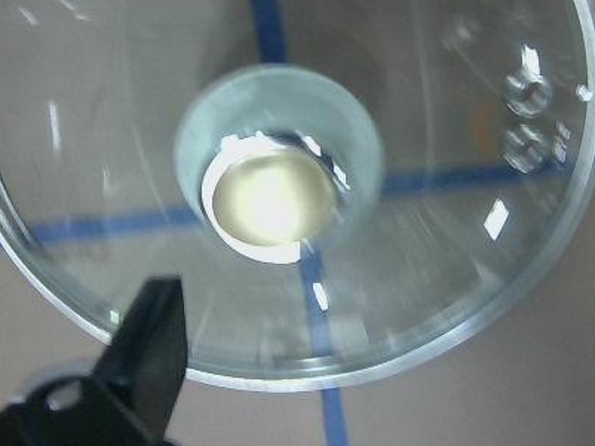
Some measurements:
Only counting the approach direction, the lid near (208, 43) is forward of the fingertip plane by 8.9 centimetres.
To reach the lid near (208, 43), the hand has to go left.
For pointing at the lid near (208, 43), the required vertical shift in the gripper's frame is up.
